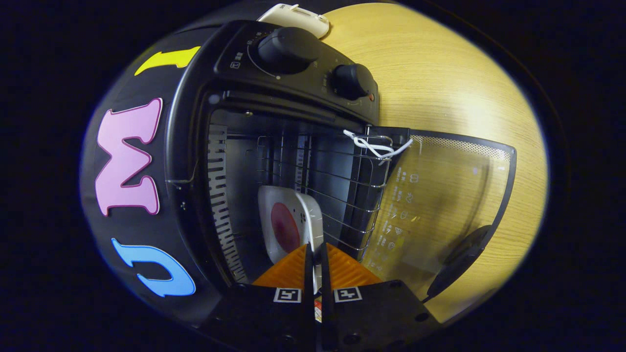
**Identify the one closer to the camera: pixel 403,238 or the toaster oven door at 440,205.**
toaster oven door at 440,205

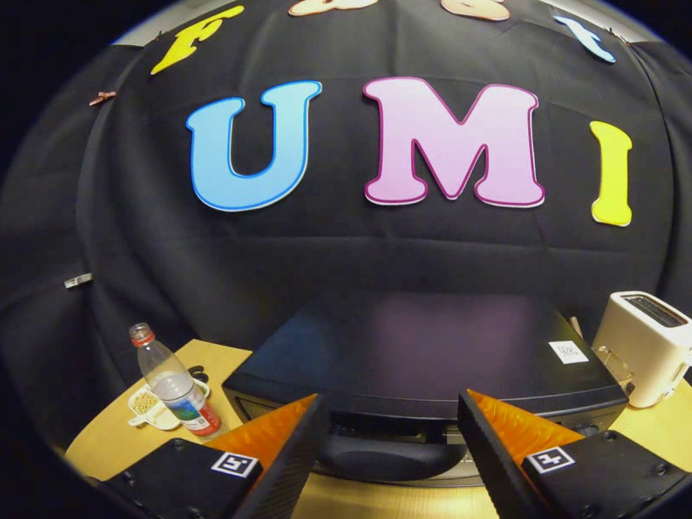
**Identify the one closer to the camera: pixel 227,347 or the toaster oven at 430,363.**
toaster oven at 430,363

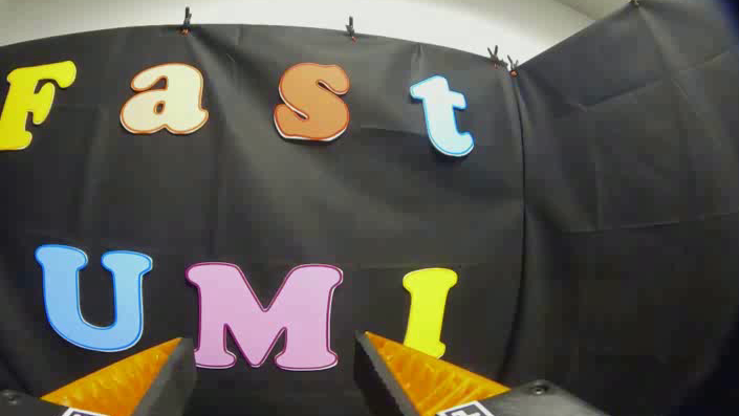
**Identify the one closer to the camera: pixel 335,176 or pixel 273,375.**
pixel 273,375

